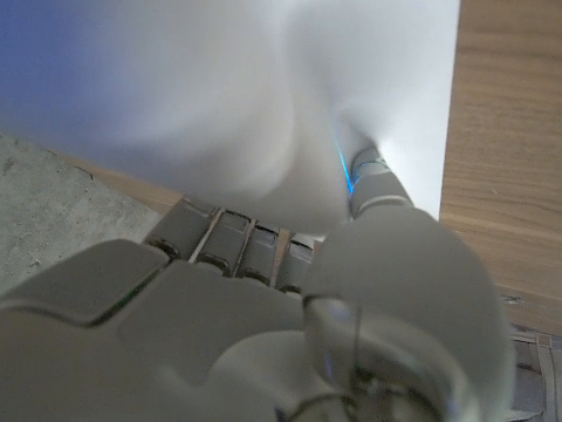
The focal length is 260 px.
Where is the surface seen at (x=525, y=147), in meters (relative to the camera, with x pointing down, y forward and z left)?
(-0.026, 0.112, -0.108)

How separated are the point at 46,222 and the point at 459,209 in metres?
0.50

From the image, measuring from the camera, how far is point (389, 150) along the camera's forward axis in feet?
0.42

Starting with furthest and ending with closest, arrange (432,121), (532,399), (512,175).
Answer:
(532,399)
(512,175)
(432,121)

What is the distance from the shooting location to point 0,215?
32.9cm

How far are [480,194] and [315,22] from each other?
0.449ft

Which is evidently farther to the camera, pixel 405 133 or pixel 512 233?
pixel 512 233

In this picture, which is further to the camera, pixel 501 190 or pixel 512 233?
pixel 512 233

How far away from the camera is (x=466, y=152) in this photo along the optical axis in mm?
126

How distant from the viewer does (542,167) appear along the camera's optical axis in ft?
0.39

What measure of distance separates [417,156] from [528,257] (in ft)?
0.59

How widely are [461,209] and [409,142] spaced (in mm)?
90

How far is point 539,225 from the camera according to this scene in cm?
16.5

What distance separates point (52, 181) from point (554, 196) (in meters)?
0.53

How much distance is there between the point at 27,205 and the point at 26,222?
21 millimetres

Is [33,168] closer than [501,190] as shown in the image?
No

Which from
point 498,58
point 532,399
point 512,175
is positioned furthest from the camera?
point 532,399

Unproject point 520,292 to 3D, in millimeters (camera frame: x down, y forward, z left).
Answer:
(96, 320, -306)

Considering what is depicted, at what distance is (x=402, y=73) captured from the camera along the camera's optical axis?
93 mm

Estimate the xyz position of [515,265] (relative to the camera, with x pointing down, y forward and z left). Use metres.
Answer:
(0.049, 0.243, -0.227)

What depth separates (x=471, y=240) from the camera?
8.67 inches

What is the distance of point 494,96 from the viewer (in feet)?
0.31

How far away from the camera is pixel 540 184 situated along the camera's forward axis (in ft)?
0.43
